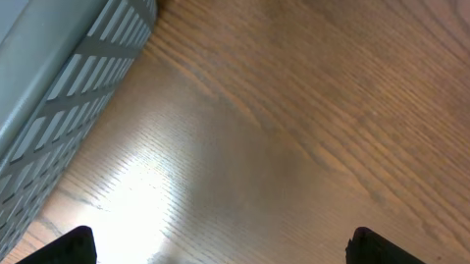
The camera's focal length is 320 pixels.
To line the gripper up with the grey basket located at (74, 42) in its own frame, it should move 5.1 centimetres left and 5.1 centimetres up.
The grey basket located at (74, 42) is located 8.5 centimetres from the end effector's fingertips.
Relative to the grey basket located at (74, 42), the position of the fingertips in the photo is lower.
